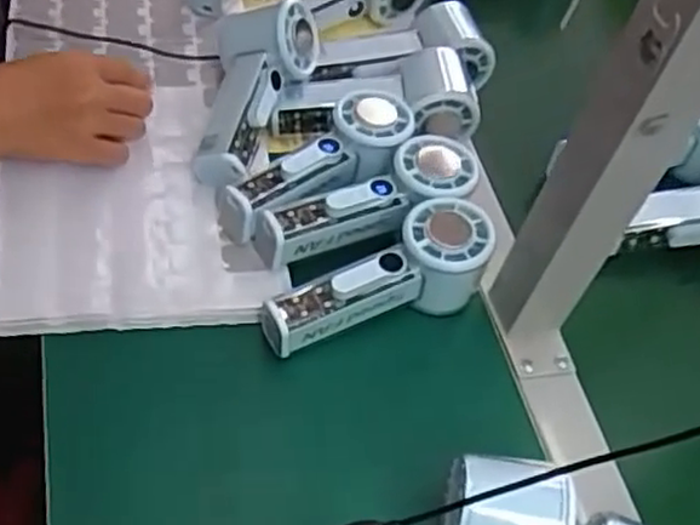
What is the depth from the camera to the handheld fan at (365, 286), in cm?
53.1
